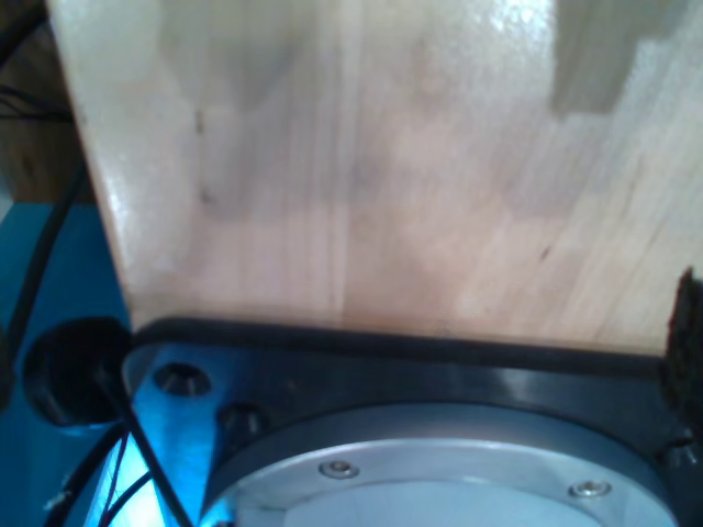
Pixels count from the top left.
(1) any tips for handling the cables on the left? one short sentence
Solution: Move them gently and avoid snagging or pulling on them.
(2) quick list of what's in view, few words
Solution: Pale wood surface, metal plate, round metal part, screws, black cables
(3) How far apart are pixel 578,29 and the tabletop seen at 385,165 in real space, point to point (inches)?
Solution: They're about 1.3 in apart.
(4) am i right that pixel 390,104 is further from camera than pixel 231,303
Solution: No.
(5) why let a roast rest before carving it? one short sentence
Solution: Resting helps the meat hold on to more of its juices when it's cut.
(6) Need depth of the tabletop seen at 385,165 from the camera. Measure in inches.
Solution: That's 4.1 in.
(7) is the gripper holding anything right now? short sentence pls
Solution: No held object is visible in this view.
